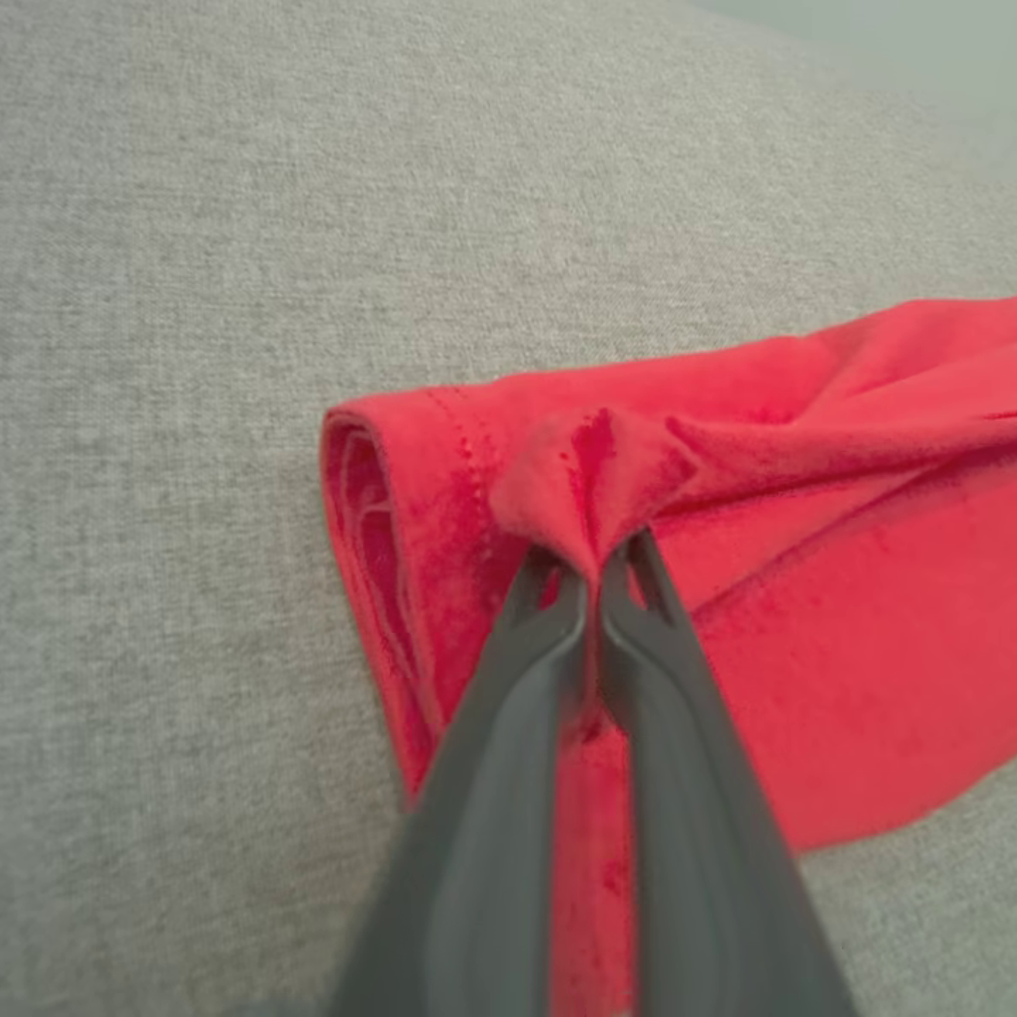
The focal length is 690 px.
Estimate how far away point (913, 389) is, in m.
0.178
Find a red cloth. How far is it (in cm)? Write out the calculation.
Position in the image: (944, 496)
Opposite edges: (852, 322), (955, 794)
Apparent size = √((955 − 852)² + (794 − 322)²) = 483 px
Physical size ≈ 12.1 cm
Depth = focal length × physical size / apparent size = 690 × 12.1 / 483 = 17.3 cm
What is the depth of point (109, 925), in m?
0.087
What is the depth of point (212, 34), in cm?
18.1
